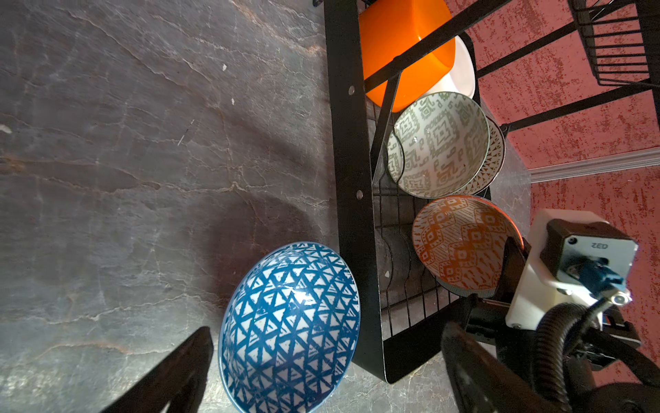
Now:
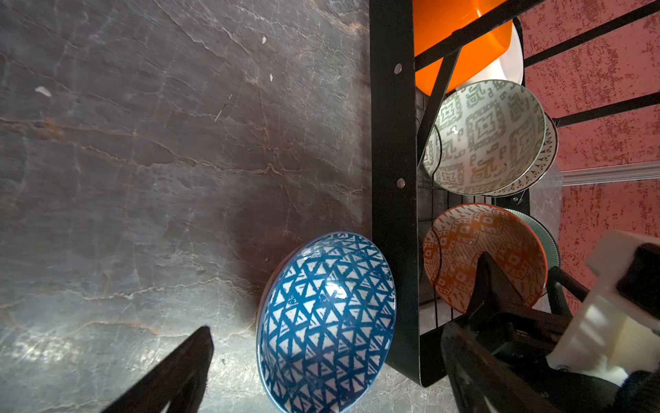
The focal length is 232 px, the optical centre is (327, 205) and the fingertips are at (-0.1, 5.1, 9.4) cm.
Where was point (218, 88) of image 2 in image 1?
[180, 114]
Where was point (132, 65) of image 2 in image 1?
[93, 99]
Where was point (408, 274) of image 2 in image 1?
[372, 277]
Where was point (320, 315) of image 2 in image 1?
[290, 323]
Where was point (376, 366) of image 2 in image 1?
[343, 366]
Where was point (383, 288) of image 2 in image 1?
[347, 292]
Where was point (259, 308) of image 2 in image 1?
[222, 319]
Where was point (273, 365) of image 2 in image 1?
[240, 373]
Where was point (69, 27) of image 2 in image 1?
[29, 68]
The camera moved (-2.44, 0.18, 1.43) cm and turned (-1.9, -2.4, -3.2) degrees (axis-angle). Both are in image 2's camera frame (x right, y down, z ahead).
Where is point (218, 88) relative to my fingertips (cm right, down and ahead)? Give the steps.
Match in image 1: (180, 114)
Lens distortion: small
Without the rotation = (180, 114) rotated by (1.9, 2.4, 3.2) degrees = (197, 100)
Disparity in x = 197 − 218 = -21 px
Pixels from centre = 197 − 327 = -130 px
Depth = (focal length × move right − pixels from centre × move ahead) ÷ disparity = (232 × (-2.44) − (-130) × 1.43) ÷ (-21) = (-566.08 − (-185.9)) ÷ (-21) = -380.18 ÷ (-21) = 18.1 cm
Right of the camera ≈ -8.5 cm
Down from the camera ≈ -8.5 cm
From the fingertips = (right, down, depth) − fingertips = (-8.5, -8.5, 18.1) − (-0.1, 5.1, 9.4) = (-8.4, -13.6, 8.7) cm
Would the fingertips close on that exact spot? no
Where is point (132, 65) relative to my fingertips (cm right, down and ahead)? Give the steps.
Match in image 1: (93, 99)
Lens distortion: small
Without the rotation = (93, 99) rotated by (1.9, 2.4, 3.2) degrees = (114, 82)
Disparity in x = 114 − 132 = -18 px
Pixels from centre = 114 − 327 = -213 px
Depth = (focal length × move right − pixels from centre × move ahead) ÷ disparity = (232 × (-2.44) − (-213) × 1.43) ÷ (-18) = (-566.08 − (-304.59)) ÷ (-18) = -261.49 ÷ (-18) = 14.5 cm
Right of the camera ≈ -12.2 cm
Down from the camera ≈ -8.2 cm
From the fingertips = (right, down, depth) − fingertips = (-12.2, -8.2, 14.5) − (-0.1, 5.1, 9.4) = (-12.1, -13.3, 5.1) cm
Would the fingertips close on that exact spot? no
